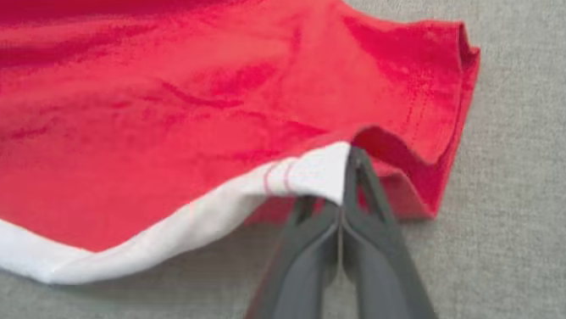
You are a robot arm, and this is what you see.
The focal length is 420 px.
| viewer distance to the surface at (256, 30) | 20.2 cm |
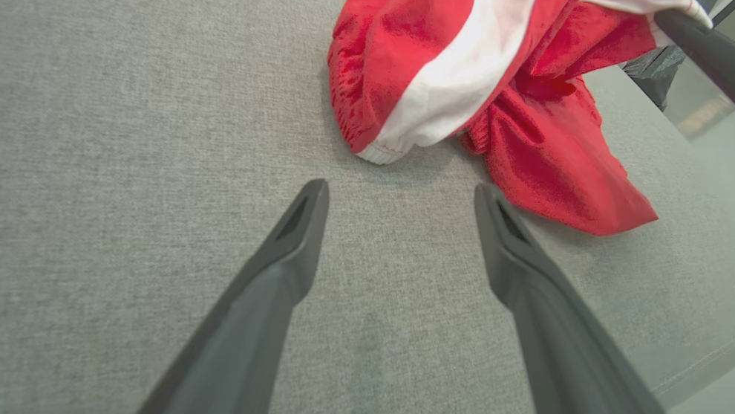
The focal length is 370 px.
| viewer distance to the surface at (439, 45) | 14.5 cm |
